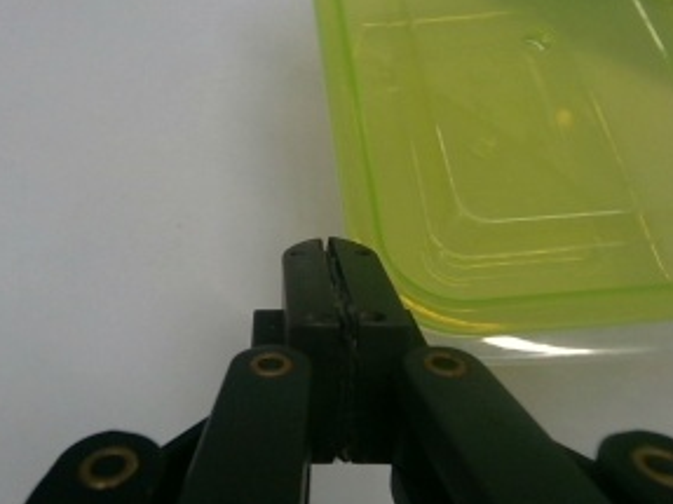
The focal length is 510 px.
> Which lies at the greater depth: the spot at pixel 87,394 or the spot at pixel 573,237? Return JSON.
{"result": "spot at pixel 573,237"}
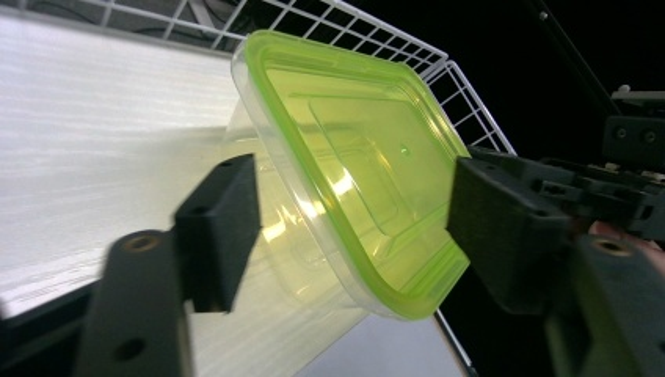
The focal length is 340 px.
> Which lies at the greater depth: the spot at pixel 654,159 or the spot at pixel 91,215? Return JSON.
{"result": "spot at pixel 91,215"}
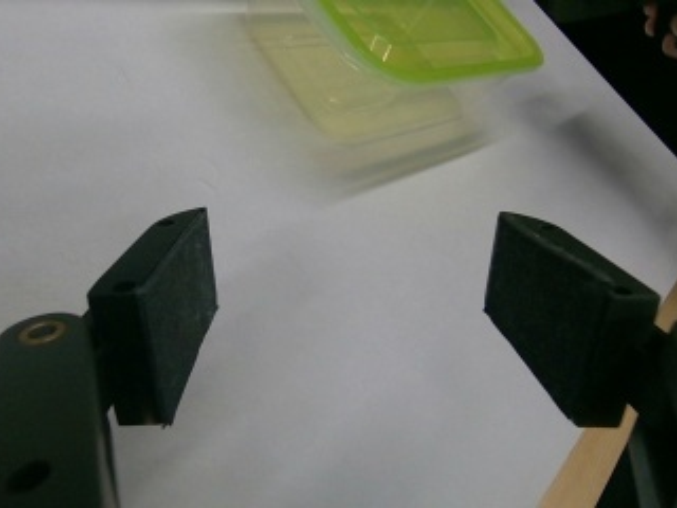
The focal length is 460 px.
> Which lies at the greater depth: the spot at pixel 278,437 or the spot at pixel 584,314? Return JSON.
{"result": "spot at pixel 278,437"}
